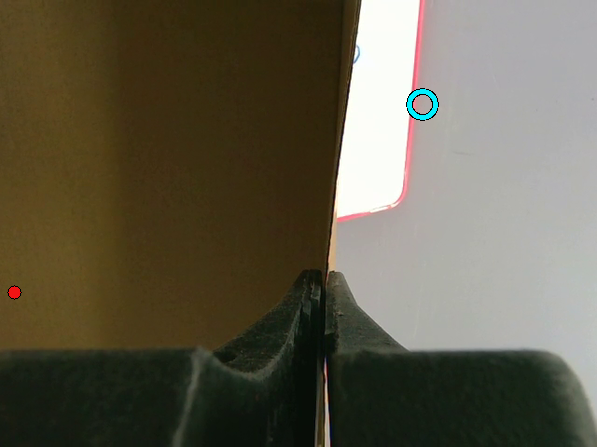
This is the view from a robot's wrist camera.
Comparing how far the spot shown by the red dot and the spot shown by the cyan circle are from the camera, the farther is the spot shown by the cyan circle.
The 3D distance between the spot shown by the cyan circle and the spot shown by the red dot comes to 44.5 cm.
